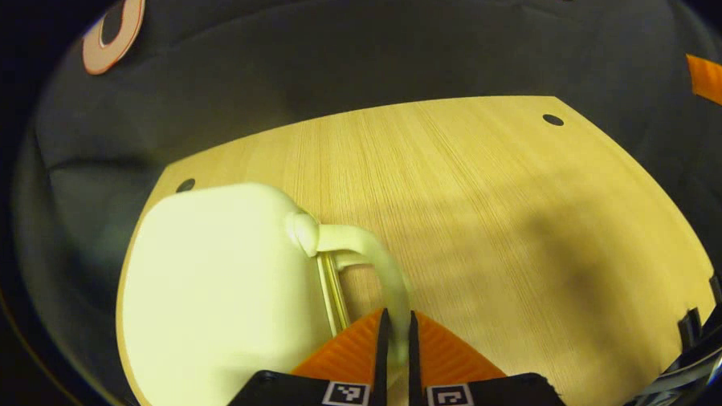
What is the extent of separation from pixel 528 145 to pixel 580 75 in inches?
11.62

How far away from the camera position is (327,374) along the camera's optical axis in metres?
0.078

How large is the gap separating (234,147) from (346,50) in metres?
0.330

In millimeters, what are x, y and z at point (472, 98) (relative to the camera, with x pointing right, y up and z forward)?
(244, 274, 498)

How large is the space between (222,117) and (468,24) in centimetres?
54.6

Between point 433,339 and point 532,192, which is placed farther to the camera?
point 532,192

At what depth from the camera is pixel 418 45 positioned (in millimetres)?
394

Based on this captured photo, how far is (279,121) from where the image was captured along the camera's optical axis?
1.685 feet

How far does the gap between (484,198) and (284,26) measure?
451 millimetres

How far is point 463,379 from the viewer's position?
67mm

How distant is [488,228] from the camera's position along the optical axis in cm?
27.6

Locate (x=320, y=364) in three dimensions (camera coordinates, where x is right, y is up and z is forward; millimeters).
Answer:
(-20, -75, 86)

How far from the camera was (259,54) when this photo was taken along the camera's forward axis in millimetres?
365

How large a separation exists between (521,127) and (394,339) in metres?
0.470

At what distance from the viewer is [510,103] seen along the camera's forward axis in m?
0.468

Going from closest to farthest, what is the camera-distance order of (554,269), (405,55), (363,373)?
1. (363,373)
2. (554,269)
3. (405,55)

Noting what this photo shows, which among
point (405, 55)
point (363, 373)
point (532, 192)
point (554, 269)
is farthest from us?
point (405, 55)

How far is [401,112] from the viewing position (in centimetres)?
48.6

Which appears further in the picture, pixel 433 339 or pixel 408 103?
pixel 408 103

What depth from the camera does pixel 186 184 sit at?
0.483 metres

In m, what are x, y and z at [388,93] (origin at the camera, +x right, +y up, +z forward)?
(0.050, 0.259, 0.488)

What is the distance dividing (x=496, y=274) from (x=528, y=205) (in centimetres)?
12.4
